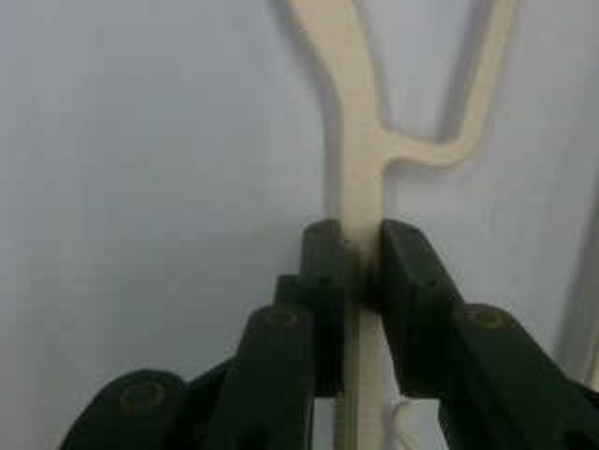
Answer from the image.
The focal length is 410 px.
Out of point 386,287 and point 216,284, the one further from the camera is point 216,284.
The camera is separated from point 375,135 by 9.5 cm.
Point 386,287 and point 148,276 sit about 6.8 cm from each other.
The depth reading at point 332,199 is 10.7 cm.
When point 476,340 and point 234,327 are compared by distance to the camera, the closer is point 476,340.
